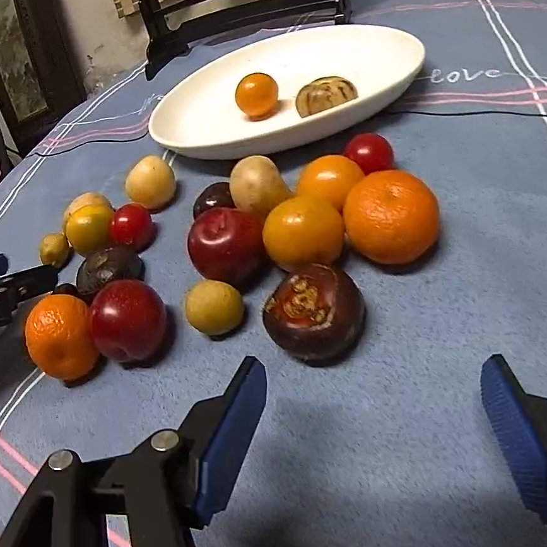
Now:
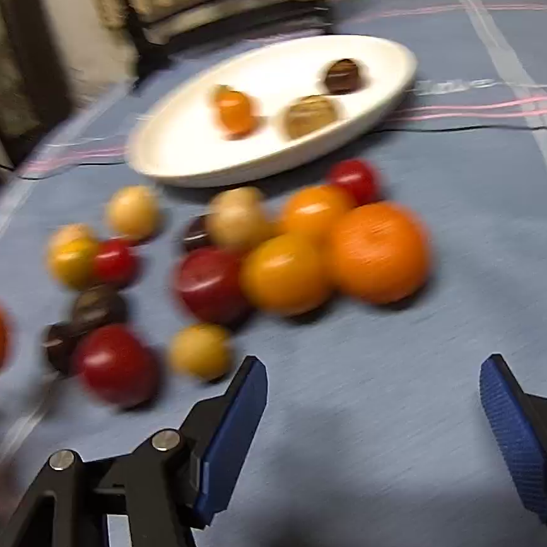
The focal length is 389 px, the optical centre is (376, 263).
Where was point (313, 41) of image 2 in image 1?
[328, 30]
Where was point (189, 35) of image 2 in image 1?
[204, 22]
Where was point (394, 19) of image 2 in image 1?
[407, 13]
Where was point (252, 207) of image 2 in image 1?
[267, 172]
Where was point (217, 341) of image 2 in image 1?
[229, 297]
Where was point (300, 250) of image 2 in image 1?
[314, 210]
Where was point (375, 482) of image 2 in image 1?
[380, 433]
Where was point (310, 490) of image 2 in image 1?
[314, 440]
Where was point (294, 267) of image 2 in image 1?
[309, 225]
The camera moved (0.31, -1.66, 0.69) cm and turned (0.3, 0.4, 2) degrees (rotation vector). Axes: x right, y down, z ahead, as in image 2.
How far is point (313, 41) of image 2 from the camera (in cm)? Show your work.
Match in image 1: (328, 30)
Lens distortion: too large to triangulate
Estimated depth: about 37.5 cm
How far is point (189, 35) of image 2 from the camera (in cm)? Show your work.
Match in image 1: (204, 22)
Lens distortion: too large to triangulate
Estimated depth: about 52.4 cm
